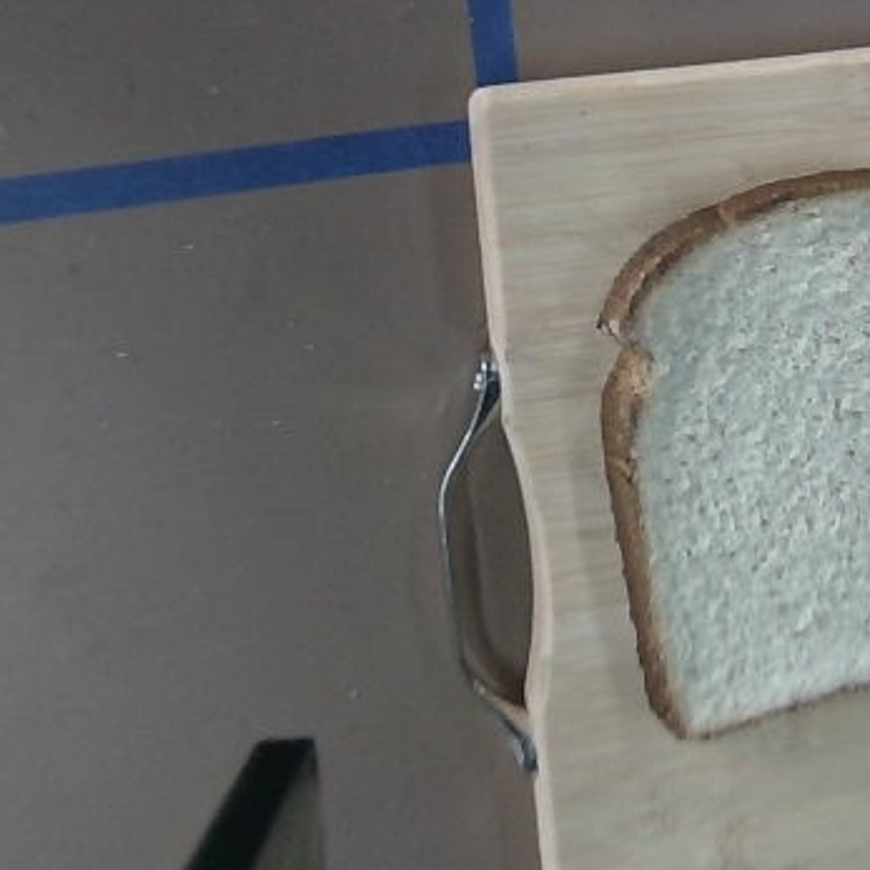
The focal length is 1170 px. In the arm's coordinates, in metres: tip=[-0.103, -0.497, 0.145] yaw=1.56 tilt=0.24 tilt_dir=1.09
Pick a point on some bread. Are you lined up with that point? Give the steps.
Bread: pixel (811, 407)
Going straight down, the gripper lands at: (515, 465)
Error right in the picture ≈ 0.073 m
Error up in the picture ≈ 0.011 m
Picture right, in the arm's axes = (cos(yaw), sin(yaw)) = (cos(1.56), sin(1.56)) = (0.011, 1.000)
Picture up, in the arm's axes = (-sin(yaw), cos(yaw)) = (-1.000, 0.011)
Move = error right · picture right + error up · picture up = 0.073 · (0.011, 1.000) + 0.011 · (-1.000, 0.011) = (-0.010, 0.073) m
Target = tip + move = (-0.103, -0.497) + (-0.010, 0.073) = (-0.113, -0.424) m
Length of the move = √((-0.010)² + 0.073²) = 0.074 m
Lined up (within 0.02 m)? 0.074 ≥ 0.02, so no
